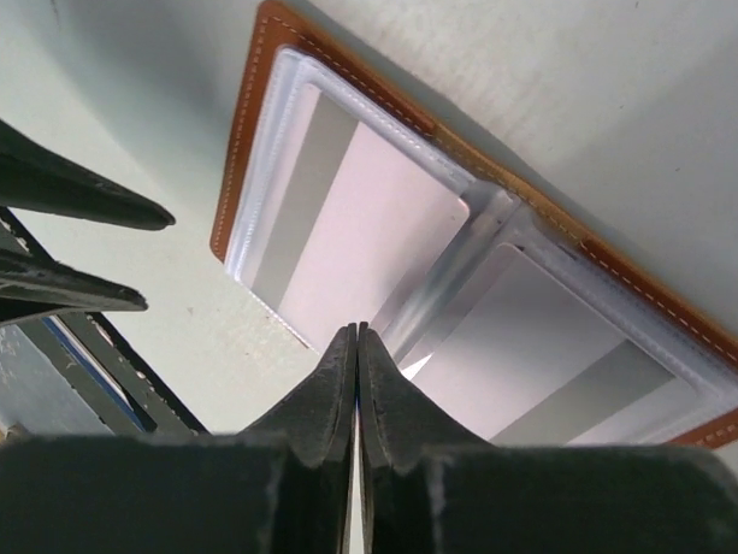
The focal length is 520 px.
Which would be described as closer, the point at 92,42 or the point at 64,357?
the point at 92,42

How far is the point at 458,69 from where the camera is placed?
0.120 meters

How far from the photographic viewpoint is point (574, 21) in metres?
0.103

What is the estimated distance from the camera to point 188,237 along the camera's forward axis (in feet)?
0.712

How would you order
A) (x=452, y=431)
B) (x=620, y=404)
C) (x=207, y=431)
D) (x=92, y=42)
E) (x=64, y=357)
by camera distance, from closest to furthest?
(x=452, y=431), (x=620, y=404), (x=92, y=42), (x=207, y=431), (x=64, y=357)

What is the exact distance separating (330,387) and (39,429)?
0.614 meters

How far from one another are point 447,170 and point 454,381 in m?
0.064

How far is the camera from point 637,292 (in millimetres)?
118

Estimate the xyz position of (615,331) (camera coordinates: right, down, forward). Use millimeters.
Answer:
(56, 13, 119)

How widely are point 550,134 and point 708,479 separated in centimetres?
9.7

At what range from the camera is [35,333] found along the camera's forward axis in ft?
1.262

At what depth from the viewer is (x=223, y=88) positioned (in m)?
0.164

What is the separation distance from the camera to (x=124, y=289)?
0.158m

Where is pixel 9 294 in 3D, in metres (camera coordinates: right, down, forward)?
(-0.115, 0.006, 0.163)

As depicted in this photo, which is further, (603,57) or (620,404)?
(620,404)

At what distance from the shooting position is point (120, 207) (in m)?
0.164

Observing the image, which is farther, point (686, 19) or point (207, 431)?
point (207, 431)

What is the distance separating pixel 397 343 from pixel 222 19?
0.357 ft

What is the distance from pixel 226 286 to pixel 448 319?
0.112m

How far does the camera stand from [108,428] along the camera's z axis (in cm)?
40.6

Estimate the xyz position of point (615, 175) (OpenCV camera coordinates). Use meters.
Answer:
(0.054, -0.022, 0.113)

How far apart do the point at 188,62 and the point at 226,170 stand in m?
0.036

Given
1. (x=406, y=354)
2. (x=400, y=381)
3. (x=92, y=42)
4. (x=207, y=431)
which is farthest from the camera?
(x=207, y=431)
